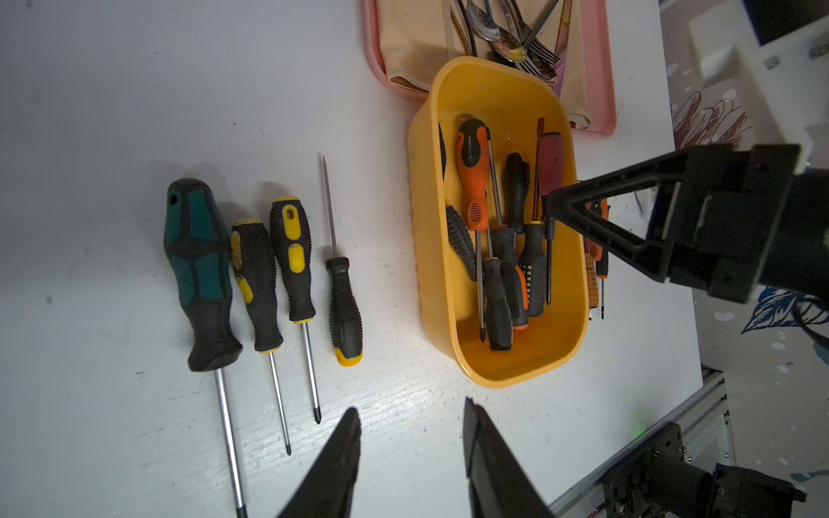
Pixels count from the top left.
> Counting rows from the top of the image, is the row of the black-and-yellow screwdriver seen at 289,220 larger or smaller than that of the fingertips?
smaller
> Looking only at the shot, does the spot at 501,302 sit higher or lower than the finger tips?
higher
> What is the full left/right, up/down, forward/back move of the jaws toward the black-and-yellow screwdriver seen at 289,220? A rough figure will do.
left: 3 inches, up: 1 inch and forward: 5 inches
